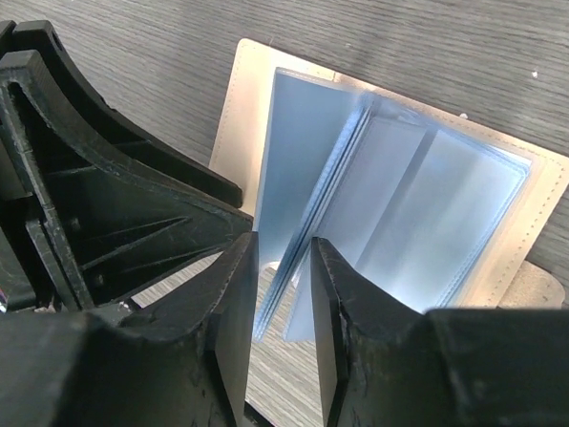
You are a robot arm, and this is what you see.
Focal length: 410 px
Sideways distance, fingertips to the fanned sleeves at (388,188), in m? Right by 0.044 m
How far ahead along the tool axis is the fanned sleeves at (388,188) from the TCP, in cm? Approx. 3.1 cm
